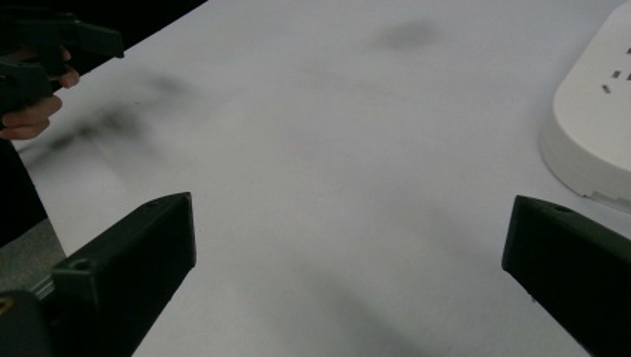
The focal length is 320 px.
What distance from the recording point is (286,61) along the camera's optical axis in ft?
1.136

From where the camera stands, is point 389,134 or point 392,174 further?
point 389,134

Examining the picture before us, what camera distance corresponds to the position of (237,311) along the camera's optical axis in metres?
0.183

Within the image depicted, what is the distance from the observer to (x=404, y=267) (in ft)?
0.566

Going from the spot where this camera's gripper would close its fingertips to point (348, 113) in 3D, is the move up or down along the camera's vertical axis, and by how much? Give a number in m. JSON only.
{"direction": "up", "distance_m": 0.059}

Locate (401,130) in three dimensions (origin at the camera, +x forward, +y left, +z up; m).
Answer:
(0.236, -0.063, 0.035)

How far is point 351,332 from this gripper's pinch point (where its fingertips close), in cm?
8.5

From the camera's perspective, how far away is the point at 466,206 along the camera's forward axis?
18.4 cm

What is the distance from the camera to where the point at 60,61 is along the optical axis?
300 mm

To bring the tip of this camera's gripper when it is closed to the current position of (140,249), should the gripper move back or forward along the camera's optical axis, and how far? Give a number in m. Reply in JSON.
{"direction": "back", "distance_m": 0.044}

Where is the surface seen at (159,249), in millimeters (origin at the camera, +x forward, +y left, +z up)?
(75, 36, -17)

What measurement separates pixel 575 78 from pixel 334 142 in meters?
0.152

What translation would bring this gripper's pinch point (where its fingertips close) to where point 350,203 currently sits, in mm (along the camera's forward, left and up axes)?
(96, -14, -9)

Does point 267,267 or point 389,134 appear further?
point 389,134

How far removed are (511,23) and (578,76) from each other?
0.125 metres

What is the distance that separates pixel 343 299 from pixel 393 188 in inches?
3.01

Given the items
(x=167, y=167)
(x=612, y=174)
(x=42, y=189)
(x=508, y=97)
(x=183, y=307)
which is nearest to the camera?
(x=612, y=174)

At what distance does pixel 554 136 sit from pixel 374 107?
12.4 centimetres

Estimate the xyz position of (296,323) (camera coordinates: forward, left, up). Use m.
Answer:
(0.170, 0.010, -0.077)

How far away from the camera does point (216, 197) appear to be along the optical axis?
24.6cm

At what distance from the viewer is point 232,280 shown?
19.7 cm

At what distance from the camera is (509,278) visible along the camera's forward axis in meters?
0.154

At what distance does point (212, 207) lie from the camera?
0.241 metres

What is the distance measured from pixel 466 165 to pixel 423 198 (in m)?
0.036

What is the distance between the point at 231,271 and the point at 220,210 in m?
0.052

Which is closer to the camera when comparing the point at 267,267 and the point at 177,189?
the point at 267,267

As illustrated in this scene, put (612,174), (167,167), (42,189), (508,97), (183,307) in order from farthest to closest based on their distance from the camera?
(42,189), (167,167), (508,97), (183,307), (612,174)
